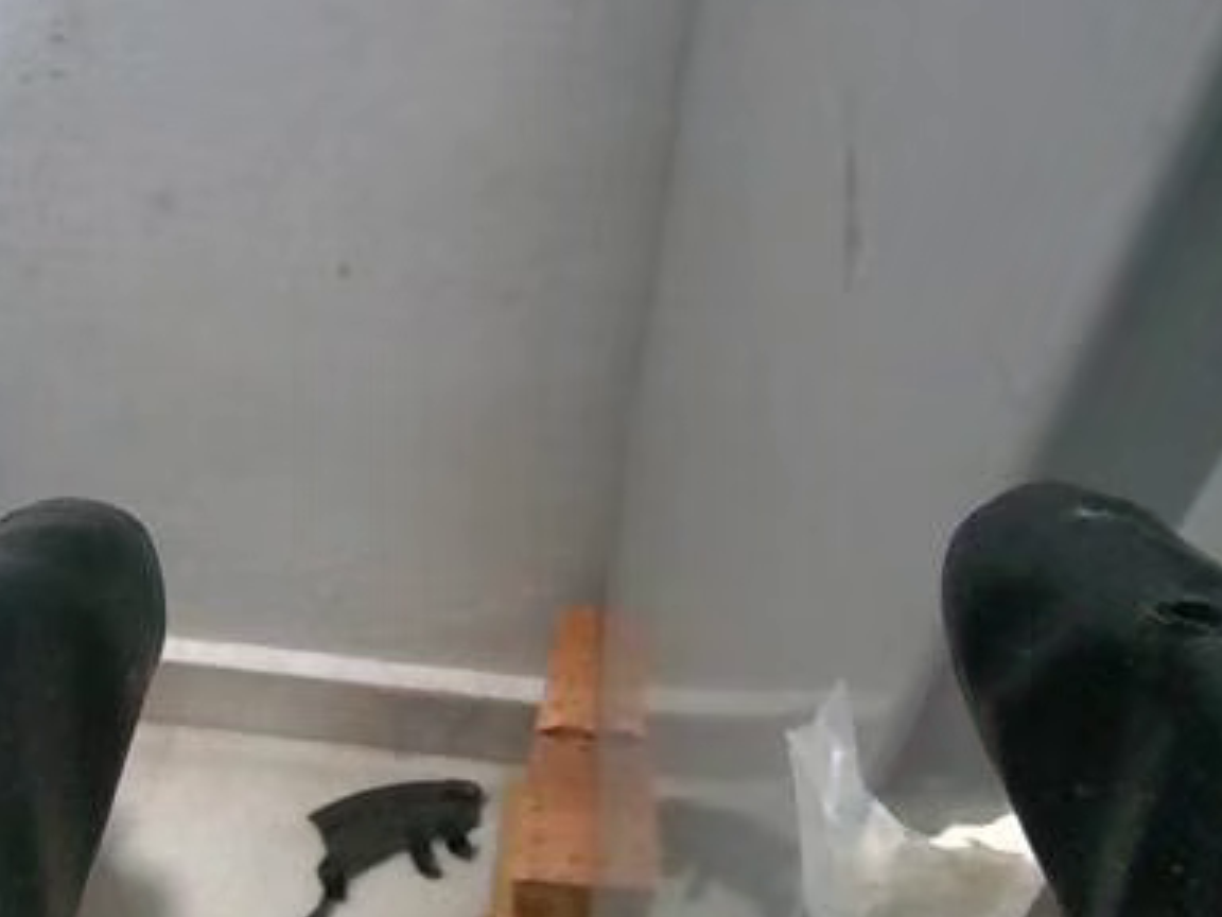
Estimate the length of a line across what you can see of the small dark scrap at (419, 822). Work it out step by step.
Actual size ≈ 12.8 cm
Endpoints: (318, 874), (483, 790)
Size in the image = √((483 − 318)² + (874 − 790)²) = 185 px
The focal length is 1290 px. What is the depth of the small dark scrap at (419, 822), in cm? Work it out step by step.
Distance from the camera = focal length × actual size ÷ size in the image = 1290 × 12.8 ÷ 185 = 89.3 cm
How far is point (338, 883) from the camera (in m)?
0.87
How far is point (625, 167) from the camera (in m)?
0.61
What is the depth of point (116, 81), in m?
0.62
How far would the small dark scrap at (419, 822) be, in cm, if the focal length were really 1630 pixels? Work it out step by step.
Distance from the camera = focal length × actual size ÷ size in the image = 1630 × 12.8 ÷ 185 = 112.8 cm
